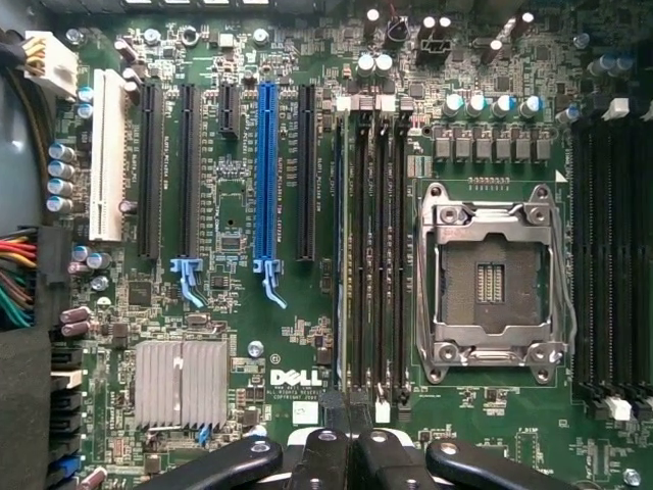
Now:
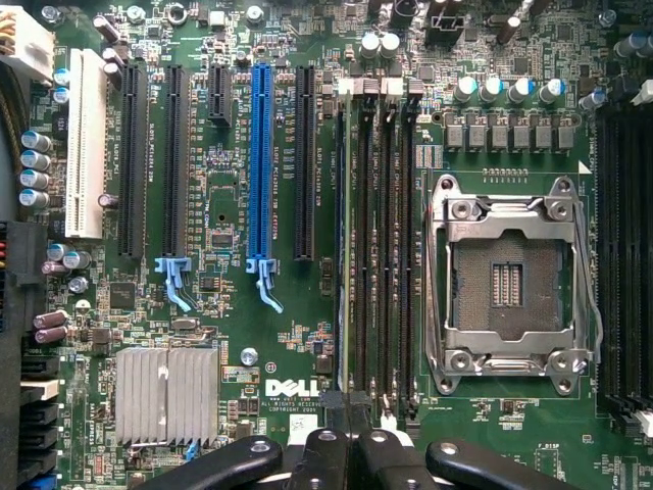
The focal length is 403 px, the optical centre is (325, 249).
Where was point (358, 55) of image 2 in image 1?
[355, 74]
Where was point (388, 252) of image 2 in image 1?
[382, 253]
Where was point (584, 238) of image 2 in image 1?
[560, 240]
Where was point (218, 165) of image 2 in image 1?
[227, 174]
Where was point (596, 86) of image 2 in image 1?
[571, 102]
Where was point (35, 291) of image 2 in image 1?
[61, 289]
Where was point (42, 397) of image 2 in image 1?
[68, 385]
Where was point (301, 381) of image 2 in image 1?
[303, 371]
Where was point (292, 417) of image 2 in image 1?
[295, 404]
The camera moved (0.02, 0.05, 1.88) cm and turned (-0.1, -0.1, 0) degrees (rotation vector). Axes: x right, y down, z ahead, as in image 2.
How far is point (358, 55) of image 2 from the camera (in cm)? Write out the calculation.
Match in image 1: (355, 74)
Lens distortion: small
Corrected for the turn = (355, 74) rotated by (0.1, 0.1, 0) degrees = (356, 73)
Disparity in y = 73 - 55 = 18 px
Pixels from centre = 73 - 249 = -176 px
Depth = (focal length * move down - pixels from centre * move ahead) / disparity = (403 * 0.05 - (-176) * 1.88) / 18 = (20.15 - (-330.88)) / 18 = 351.03 / 18 = 19.5 cm
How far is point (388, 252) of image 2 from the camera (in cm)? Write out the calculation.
Match in image 1: (382, 253)
Lens distortion: small
Corrected for the turn = (382, 253) rotated by (0.1, 0.1, 0) degrees = (383, 252)
Disparity in x = 383 - 388 = -5 px, too small to triangulate
Depth by eye ≈ 19.0 cm
